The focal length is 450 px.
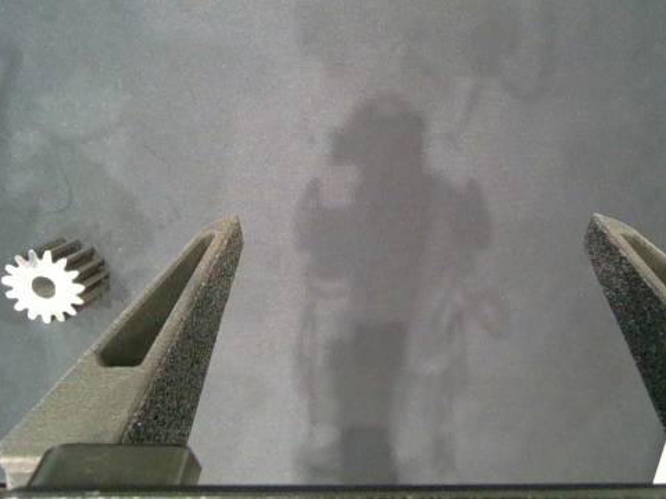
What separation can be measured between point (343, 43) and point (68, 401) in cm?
26.2

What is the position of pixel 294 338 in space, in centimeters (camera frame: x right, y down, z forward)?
(-2.7, 6.7, 33.9)

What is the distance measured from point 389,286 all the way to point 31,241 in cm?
25.2

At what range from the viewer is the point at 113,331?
0.285 ft

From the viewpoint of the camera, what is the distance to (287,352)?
0.343 metres

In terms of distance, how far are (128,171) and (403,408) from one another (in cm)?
26.3

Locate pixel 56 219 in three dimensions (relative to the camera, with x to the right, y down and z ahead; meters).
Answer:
(-0.189, -0.020, 0.325)

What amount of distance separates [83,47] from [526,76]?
0.279m

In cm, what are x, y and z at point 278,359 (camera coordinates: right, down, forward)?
(-4.0, 8.3, 34.5)

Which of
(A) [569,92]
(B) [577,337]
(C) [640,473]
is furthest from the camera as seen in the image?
(C) [640,473]

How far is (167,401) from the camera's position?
8.2cm

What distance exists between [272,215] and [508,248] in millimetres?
167

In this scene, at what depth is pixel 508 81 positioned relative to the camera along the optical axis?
0.917ft

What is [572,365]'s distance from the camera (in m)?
0.331

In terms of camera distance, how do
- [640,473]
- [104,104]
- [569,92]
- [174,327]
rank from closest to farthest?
[174,327]
[569,92]
[104,104]
[640,473]

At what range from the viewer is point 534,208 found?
0.301 meters

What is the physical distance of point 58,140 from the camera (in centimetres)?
31.0

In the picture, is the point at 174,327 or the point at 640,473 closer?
the point at 174,327

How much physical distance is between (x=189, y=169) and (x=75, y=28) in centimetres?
10.6

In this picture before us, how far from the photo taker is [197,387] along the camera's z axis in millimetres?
98

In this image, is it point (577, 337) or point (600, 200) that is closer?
point (600, 200)

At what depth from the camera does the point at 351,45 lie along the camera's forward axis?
28.1 cm

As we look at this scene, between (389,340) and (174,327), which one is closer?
(174,327)
